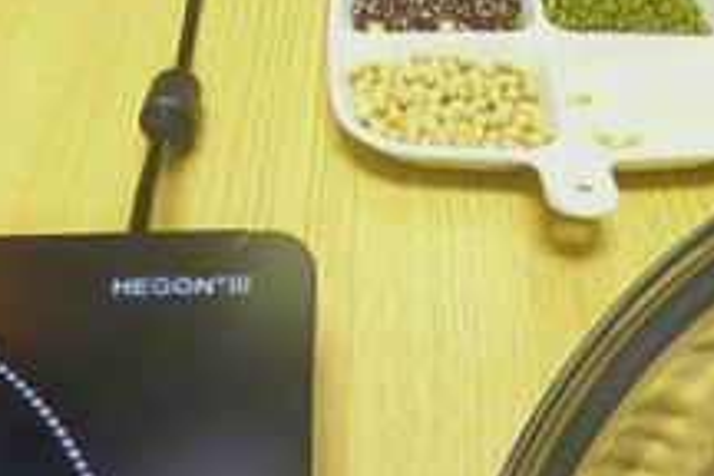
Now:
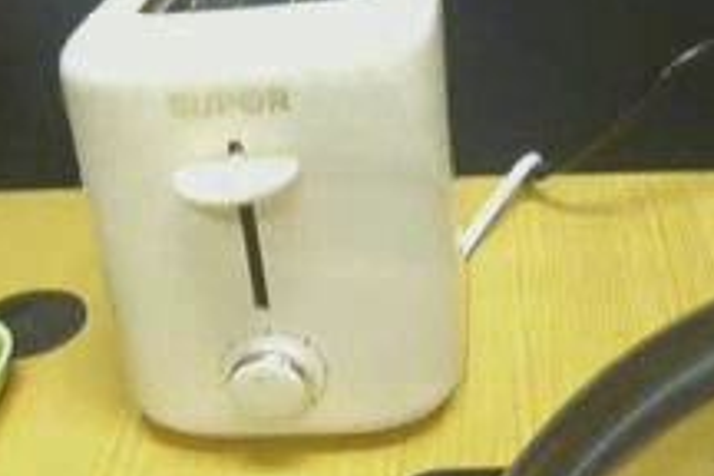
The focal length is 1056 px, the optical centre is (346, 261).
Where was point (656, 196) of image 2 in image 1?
out of view
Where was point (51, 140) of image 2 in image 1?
out of view
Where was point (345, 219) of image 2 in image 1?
out of view
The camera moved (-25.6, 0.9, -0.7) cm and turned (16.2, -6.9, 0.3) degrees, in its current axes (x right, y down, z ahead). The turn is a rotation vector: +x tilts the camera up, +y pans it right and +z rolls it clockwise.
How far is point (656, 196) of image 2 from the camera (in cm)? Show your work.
In image 1: out of view, so can't triangulate
Estimated depth ≈ 52.4 cm
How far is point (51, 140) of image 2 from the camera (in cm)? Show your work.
In image 1: out of view, so can't triangulate
Estimated depth ≈ 64.3 cm
